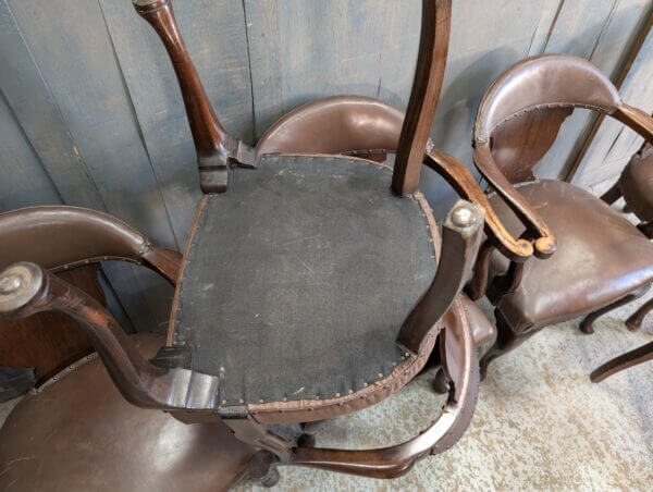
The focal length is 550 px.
- Tell me the distance between the camera and the curved leather chair back at (x=540, y=109). Measure in metres. Answer in JSON.
- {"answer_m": 1.7}
